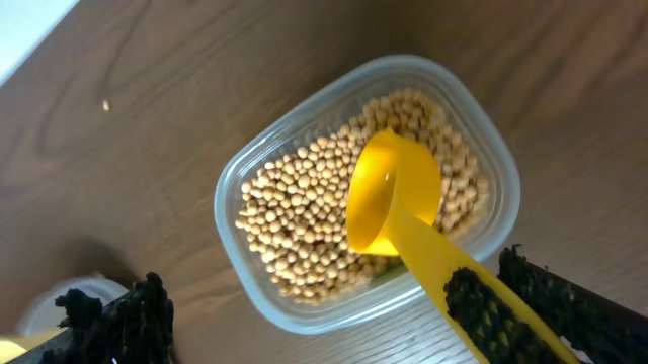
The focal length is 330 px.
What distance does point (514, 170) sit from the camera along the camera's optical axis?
15.2cm

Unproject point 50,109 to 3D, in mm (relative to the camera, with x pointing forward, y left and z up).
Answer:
(358, 298, 78)

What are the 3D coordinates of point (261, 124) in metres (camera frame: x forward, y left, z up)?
(0.277, 0.050, 0.047)

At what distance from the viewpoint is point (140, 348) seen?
0.272ft

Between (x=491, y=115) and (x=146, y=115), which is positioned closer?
(x=491, y=115)

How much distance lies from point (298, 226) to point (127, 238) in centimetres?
21.2

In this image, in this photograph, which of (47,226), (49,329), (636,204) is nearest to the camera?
(636,204)

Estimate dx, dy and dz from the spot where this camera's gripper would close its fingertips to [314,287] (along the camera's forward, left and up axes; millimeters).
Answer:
(103, 4, -30)

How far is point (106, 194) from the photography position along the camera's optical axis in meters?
0.329

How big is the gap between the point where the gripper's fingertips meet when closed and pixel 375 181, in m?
0.098

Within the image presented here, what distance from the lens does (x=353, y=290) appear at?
0.186m

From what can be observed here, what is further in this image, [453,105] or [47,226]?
[47,226]

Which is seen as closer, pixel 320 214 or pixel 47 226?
pixel 320 214

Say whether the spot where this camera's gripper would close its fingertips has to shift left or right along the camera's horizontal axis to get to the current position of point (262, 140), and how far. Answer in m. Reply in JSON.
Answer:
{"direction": "left", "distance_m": 0.034}

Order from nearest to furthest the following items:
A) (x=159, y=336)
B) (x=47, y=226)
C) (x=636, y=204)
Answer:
(x=159, y=336)
(x=636, y=204)
(x=47, y=226)

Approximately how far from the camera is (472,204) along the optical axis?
0.569ft

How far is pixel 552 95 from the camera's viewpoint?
21.2cm

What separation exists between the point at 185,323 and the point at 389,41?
0.967 ft

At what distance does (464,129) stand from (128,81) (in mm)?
316

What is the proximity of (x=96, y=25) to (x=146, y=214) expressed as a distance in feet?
0.681

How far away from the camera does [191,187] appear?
11.69 inches

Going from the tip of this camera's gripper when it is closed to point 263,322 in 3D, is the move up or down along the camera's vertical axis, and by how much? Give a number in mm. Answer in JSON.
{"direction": "down", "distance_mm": 83}

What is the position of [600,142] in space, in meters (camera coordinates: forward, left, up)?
(0.203, -0.175, 0.024)

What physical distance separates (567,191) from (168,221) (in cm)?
31.5

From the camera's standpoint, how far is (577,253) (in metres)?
0.205

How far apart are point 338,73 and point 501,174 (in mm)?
149

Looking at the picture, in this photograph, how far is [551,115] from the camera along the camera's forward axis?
212 millimetres
